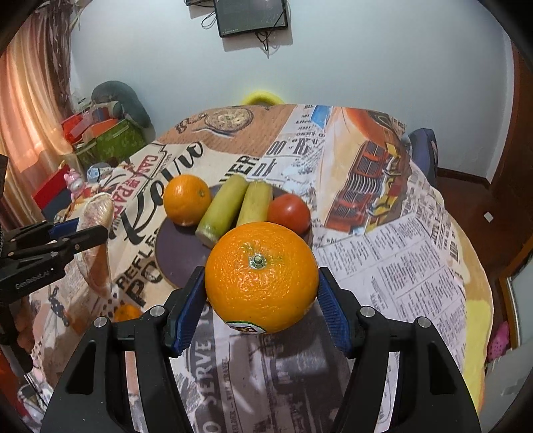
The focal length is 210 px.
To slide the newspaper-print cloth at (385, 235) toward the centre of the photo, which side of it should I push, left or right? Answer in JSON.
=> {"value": "right"}
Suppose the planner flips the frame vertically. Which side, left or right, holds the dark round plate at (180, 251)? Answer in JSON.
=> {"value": "left"}
